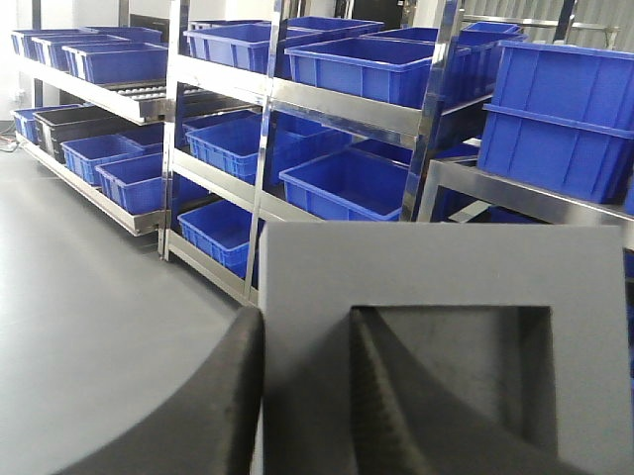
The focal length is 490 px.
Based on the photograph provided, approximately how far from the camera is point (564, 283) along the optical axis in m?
0.17

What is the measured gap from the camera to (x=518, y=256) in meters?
0.17

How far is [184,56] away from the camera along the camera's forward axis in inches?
81.63

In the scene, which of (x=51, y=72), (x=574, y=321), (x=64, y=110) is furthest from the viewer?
(x=64, y=110)

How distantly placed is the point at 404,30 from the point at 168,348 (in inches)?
60.56

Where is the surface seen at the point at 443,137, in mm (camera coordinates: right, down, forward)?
(372, -215, 1325)

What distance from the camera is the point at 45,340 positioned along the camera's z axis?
1762 mm

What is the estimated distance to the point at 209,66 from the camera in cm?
194.8

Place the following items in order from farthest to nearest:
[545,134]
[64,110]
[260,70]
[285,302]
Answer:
[64,110], [260,70], [545,134], [285,302]

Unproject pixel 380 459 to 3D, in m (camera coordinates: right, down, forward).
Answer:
(0.012, 0.039, 0.078)

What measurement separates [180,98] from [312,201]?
96.2 centimetres

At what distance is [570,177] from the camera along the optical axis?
1.15m

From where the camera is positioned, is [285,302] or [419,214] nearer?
[285,302]

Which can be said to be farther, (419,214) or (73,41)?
(73,41)

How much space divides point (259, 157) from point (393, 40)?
0.64 m

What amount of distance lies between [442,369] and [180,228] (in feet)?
7.66

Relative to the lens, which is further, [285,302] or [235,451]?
[285,302]

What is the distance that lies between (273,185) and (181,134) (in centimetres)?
65.8

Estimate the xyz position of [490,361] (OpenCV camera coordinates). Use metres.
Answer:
(0.063, 0.049, 0.167)

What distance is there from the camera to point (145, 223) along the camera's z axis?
239.0 cm

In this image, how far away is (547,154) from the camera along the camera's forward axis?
1.18 metres

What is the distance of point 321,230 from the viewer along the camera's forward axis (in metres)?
0.12

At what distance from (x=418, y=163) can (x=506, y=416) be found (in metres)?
1.16
